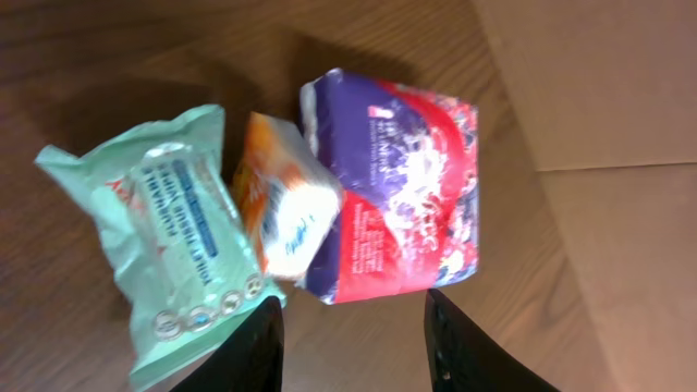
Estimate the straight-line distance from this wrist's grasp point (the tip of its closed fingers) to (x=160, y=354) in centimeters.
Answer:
10.3

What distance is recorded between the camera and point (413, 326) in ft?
0.951

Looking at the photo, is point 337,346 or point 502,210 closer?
point 337,346

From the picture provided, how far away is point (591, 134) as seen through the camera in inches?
14.06

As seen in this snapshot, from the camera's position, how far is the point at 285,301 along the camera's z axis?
21.9 cm

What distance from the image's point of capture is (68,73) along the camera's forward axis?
0.174 meters

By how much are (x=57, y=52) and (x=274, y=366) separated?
18.7 centimetres

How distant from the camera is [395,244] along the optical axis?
0.211 metres

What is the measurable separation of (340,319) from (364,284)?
0.067 m

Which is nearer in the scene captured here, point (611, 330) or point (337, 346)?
point (337, 346)

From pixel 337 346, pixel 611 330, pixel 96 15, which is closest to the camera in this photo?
pixel 96 15

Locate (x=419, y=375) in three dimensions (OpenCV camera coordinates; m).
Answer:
(0.062, 0.150, 0.293)

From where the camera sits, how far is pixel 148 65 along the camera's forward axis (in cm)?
19.4

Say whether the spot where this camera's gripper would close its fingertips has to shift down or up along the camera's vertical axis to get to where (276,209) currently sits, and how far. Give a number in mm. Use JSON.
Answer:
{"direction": "up", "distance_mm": 28}

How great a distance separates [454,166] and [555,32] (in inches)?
8.07

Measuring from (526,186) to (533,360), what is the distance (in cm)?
19.0

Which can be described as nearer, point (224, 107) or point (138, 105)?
point (138, 105)

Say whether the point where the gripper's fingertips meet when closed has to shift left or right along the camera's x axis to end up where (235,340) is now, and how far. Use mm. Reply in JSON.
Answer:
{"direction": "left", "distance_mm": 22}

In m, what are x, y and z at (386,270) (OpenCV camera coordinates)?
(0.024, 0.045, 0.209)

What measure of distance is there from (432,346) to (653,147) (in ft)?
1.210

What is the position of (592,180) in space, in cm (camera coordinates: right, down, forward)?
(26.8, -1.6, 37.9)

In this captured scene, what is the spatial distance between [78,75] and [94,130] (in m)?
0.028

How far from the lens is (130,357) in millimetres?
186

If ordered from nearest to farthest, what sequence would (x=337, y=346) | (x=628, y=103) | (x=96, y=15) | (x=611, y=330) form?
(x=96, y=15)
(x=337, y=346)
(x=628, y=103)
(x=611, y=330)

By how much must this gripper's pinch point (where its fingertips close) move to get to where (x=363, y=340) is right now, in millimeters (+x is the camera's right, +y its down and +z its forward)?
(14, 74, 169)

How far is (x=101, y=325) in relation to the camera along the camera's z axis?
0.588 feet

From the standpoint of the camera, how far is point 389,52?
28.4 centimetres
